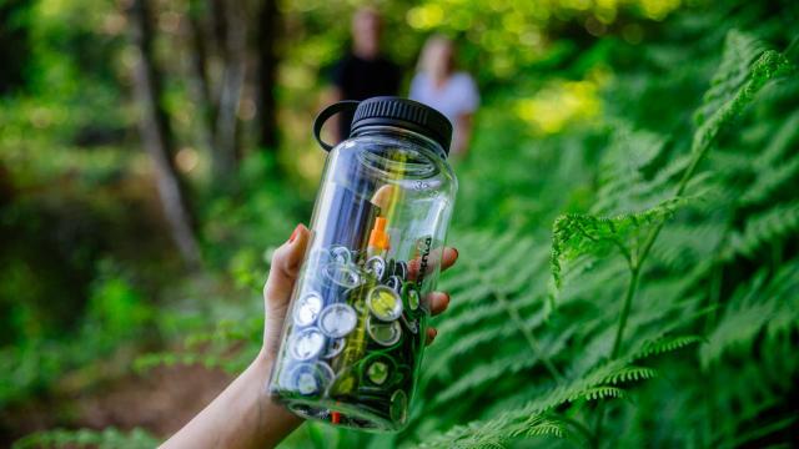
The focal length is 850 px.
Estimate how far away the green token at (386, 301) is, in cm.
52.0
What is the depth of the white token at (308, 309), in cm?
52.8
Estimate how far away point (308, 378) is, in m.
0.50
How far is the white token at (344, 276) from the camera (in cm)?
53.3
